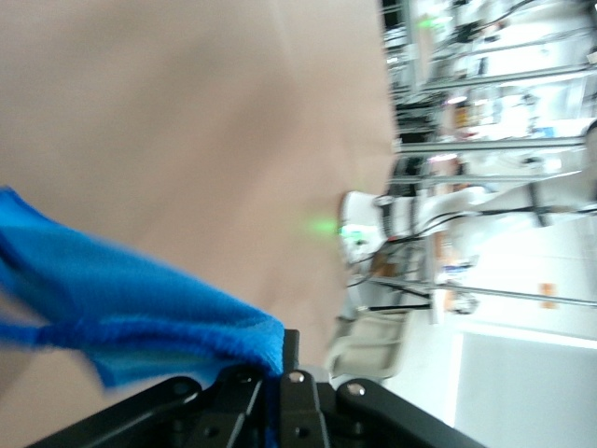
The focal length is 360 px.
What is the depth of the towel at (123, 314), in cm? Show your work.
Physical size ~ 7.0 cm
Edge pixels: (97, 370), (150, 260)
Size in pixels = sqrt((150 - 97)**2 + (370 - 260)**2) = 122 px
Distance = focal length * physical size / size in pixels = 360 * 7.0 / 122 = 20.7 cm
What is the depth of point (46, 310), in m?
0.23
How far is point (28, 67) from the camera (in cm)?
32.9
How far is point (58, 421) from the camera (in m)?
0.37
